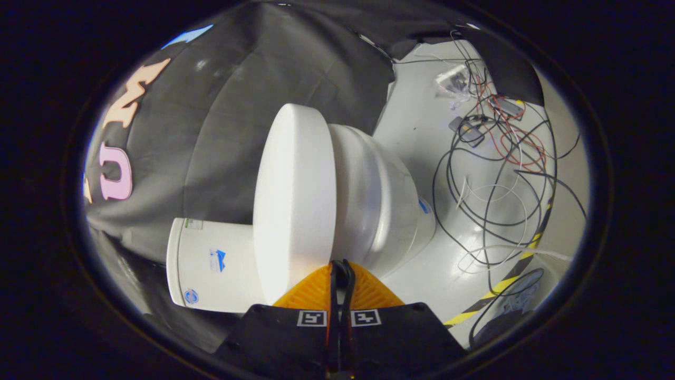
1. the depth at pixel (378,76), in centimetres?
about 60.6 centimetres
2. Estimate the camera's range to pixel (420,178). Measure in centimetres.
about 42.7 centimetres
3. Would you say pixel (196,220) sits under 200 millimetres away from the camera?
no
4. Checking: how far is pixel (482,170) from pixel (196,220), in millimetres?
about 770 millimetres
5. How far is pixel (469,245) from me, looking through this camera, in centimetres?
about 25.8 centimetres
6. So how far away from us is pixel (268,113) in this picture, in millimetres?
about 509 millimetres
